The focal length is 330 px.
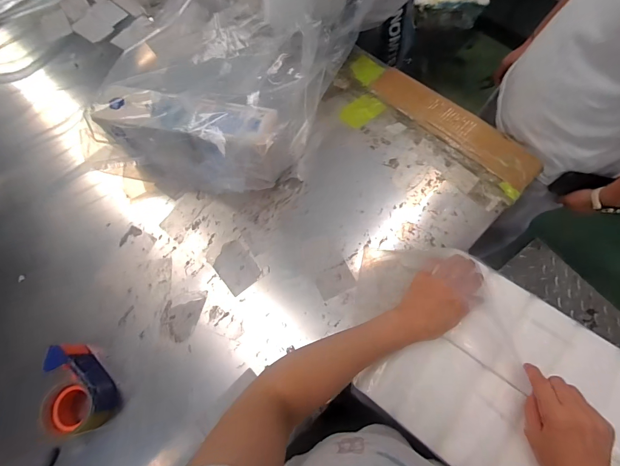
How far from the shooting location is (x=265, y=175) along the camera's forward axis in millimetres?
680

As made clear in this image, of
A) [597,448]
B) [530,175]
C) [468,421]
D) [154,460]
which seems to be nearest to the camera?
[597,448]

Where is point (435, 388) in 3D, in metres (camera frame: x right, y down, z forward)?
(0.166, 0.206, 0.437)

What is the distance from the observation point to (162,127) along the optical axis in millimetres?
636

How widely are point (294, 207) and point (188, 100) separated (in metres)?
0.294

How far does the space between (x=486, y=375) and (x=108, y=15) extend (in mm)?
1250

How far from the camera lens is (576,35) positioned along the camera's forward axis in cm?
56.8

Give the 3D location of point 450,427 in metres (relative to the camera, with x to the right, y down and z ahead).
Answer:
(0.179, 0.247, 0.419)

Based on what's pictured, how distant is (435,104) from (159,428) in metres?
0.866

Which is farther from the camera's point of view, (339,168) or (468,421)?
(339,168)

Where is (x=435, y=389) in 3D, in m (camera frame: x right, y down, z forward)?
(0.166, 0.207, 0.437)

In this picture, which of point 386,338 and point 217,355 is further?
point 217,355

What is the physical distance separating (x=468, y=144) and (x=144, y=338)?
787 millimetres

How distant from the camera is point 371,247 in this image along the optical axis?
26.31 inches

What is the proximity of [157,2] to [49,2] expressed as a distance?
303 millimetres

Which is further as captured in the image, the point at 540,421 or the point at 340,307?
the point at 340,307

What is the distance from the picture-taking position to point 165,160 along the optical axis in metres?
0.692

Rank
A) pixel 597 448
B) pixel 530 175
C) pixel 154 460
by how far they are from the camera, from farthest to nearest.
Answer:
pixel 530 175
pixel 154 460
pixel 597 448

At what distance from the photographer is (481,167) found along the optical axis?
0.729 meters

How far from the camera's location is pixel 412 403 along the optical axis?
0.432 m

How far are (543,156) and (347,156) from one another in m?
0.422

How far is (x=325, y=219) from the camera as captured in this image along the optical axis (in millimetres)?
697

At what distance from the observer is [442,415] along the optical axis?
42.5cm
